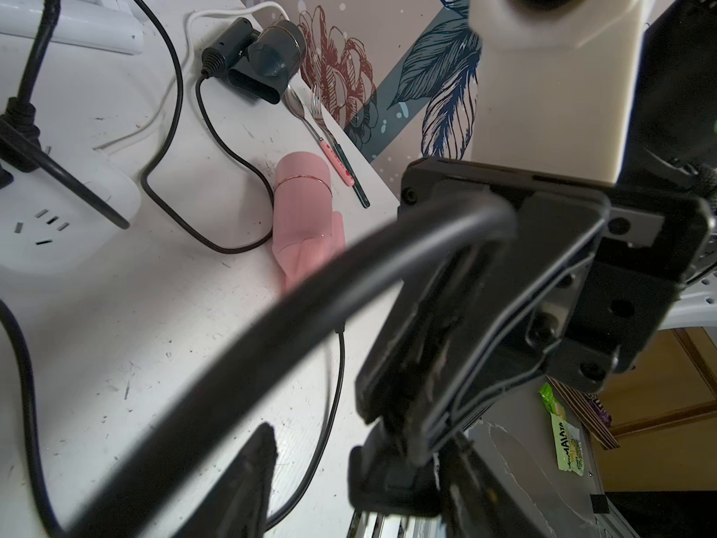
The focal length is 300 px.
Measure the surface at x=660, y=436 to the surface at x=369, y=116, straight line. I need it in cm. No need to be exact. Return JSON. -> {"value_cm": 91}
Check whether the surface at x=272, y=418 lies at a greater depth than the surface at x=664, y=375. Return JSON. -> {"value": false}
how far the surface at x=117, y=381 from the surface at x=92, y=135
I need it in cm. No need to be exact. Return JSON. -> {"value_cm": 20}
